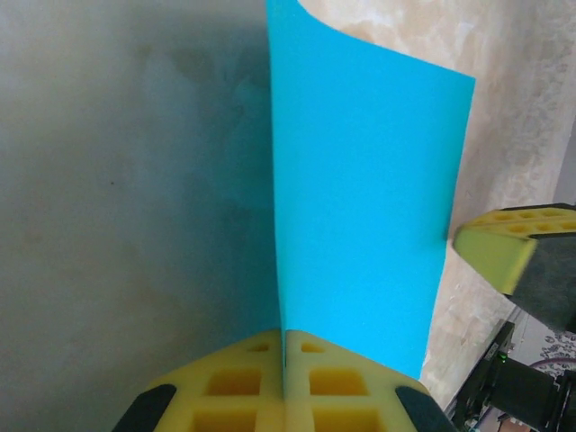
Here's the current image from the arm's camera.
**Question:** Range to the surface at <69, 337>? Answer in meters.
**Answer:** 0.068 meters

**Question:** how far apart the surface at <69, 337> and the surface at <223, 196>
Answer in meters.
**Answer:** 0.043 meters

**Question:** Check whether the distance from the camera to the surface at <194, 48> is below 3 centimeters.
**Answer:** No

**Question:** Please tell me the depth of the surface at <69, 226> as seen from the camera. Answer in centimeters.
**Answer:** 6.4 centimeters

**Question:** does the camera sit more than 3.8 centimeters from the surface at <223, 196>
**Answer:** Yes

